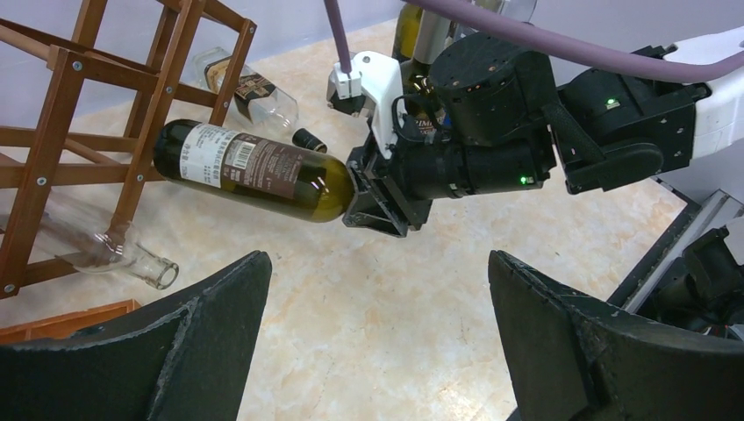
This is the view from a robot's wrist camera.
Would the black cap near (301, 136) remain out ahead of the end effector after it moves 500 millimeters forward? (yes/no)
No.
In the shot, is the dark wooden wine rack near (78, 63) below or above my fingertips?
Above.
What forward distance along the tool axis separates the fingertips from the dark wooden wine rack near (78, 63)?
Around 21.2 centimeters.
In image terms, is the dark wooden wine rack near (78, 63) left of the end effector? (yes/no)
Yes.
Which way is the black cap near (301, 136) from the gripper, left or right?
Left.
